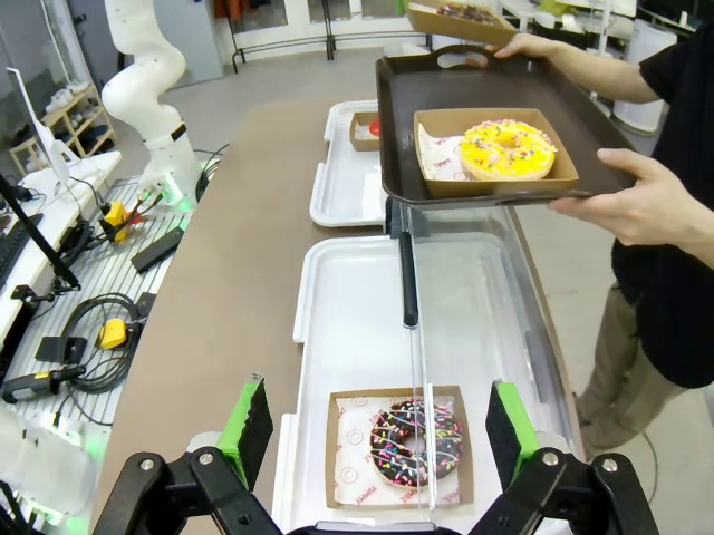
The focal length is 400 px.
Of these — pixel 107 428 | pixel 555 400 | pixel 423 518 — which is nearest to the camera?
pixel 423 518

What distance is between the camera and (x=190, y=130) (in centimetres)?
297.6

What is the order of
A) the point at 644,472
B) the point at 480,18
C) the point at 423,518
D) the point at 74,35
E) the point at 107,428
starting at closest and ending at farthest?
the point at 423,518 < the point at 480,18 < the point at 107,428 < the point at 644,472 < the point at 74,35

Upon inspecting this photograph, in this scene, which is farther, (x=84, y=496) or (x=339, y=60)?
(x=339, y=60)

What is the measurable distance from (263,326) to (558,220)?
5.980 feet

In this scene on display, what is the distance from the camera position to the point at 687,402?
45.58 inches

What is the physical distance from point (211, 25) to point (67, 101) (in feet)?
5.41

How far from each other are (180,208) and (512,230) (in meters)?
0.82

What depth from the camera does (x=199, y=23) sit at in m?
3.24

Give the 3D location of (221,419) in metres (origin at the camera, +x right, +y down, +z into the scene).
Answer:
(-0.168, 0.175, 0.456)

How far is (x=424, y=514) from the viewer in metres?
0.35

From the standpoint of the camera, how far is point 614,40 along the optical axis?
248.9 cm

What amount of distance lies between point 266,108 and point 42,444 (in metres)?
0.95

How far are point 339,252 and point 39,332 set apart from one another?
77.3cm

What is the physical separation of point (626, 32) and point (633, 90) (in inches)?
119.55

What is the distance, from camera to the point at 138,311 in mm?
751

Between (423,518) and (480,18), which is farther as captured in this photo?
(480,18)

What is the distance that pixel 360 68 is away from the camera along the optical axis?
350.6 cm

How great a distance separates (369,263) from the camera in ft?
1.95

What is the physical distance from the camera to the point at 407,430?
38.8 centimetres

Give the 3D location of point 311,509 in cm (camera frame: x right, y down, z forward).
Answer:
(-4.8, 23.9, 36.6)

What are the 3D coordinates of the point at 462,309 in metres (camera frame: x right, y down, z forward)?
(0.138, 0.043, 0.524)
